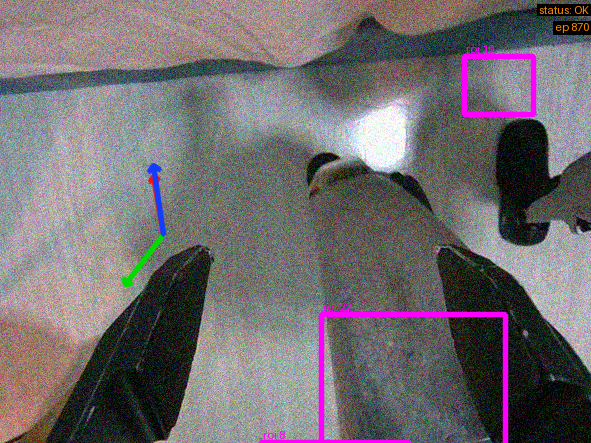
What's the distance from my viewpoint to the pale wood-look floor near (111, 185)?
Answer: approximately 0.650 m
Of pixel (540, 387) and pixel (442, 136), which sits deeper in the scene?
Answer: pixel (442, 136)
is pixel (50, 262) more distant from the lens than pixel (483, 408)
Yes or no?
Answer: yes
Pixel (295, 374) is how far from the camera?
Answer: approximately 0.706 m
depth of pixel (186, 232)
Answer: approximately 0.660 m
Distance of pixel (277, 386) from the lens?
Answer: approximately 0.719 m
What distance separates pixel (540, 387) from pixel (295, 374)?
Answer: approximately 0.691 m
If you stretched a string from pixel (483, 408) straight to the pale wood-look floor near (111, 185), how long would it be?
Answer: approximately 0.682 m
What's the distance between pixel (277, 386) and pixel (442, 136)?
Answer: approximately 0.536 m
